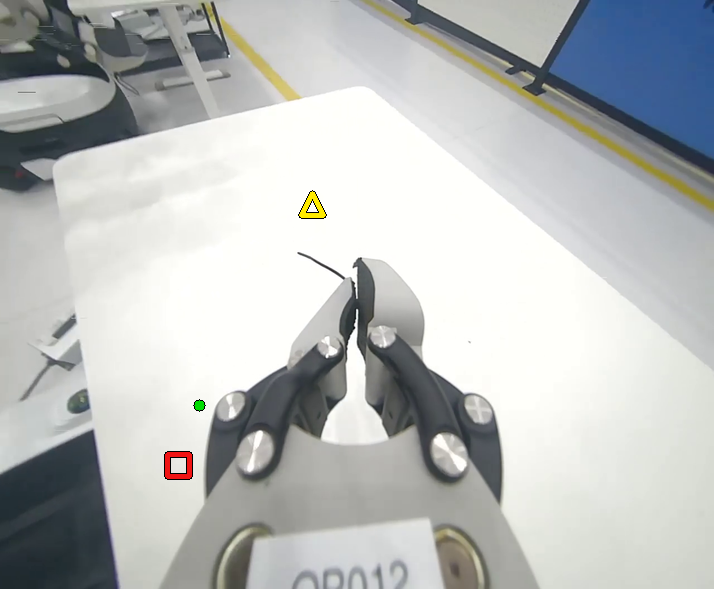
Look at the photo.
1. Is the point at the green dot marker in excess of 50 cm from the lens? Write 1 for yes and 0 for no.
0
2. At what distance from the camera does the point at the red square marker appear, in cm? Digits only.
21.8
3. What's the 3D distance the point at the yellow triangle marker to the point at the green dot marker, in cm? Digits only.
28.4
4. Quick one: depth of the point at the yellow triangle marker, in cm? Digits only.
37.6
